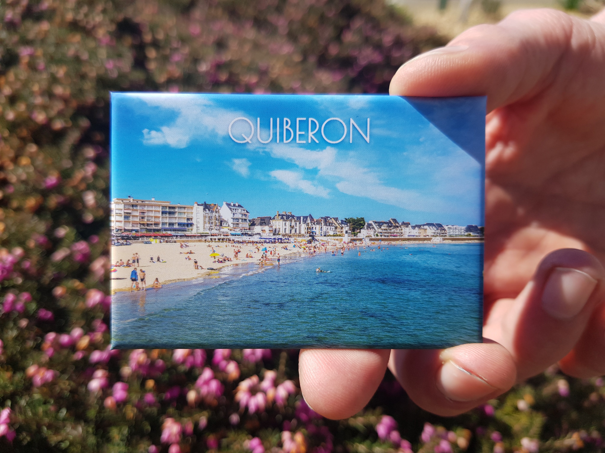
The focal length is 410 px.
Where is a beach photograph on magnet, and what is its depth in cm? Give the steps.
Pixel: (297, 220)
Edge pixels: (113, 220), (482, 223)
Apparent span = sqrt((482 - 113)^2 + (223 - 220)^2) = 369 px
Actual span ≈ 7.8 cm
Depth = focal length * actual span / apparent span = 410 * 7.8 / 369 = 8.7 cm
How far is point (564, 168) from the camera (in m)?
0.111
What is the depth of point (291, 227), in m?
0.087
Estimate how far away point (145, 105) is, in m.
0.083
